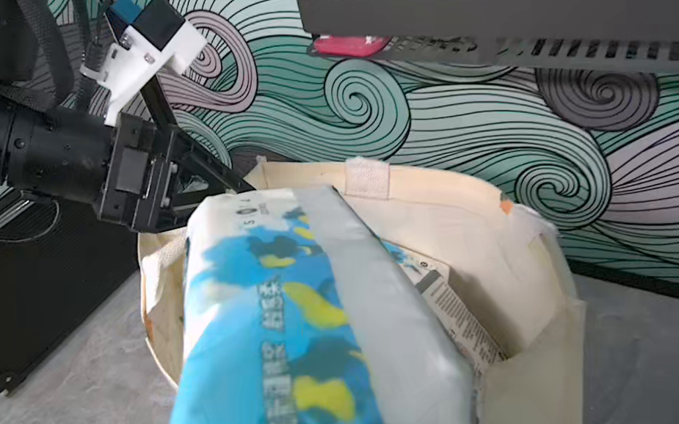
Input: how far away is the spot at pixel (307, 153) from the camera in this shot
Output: Around 85.2 centimetres.
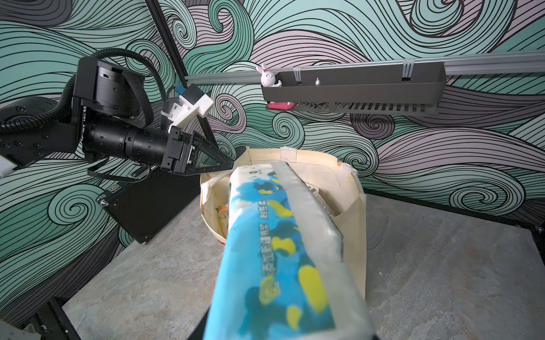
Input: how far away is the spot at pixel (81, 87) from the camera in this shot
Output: Around 25.4 centimetres.
